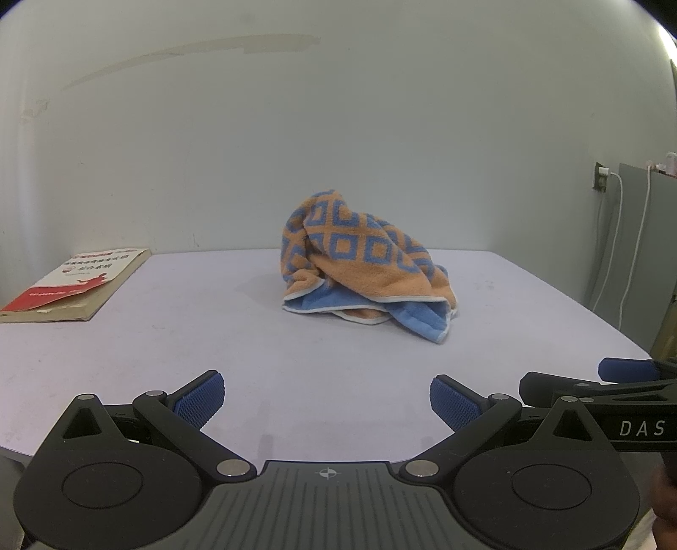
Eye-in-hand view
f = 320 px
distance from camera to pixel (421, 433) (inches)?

9.3 inches

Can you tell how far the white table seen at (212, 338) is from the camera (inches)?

13.6 inches

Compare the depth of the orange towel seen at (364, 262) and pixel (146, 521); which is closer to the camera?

pixel (146, 521)

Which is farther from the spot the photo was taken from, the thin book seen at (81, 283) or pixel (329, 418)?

the thin book seen at (81, 283)

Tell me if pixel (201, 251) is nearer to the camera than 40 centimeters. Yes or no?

no

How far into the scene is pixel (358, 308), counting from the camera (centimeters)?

40.2 centimeters

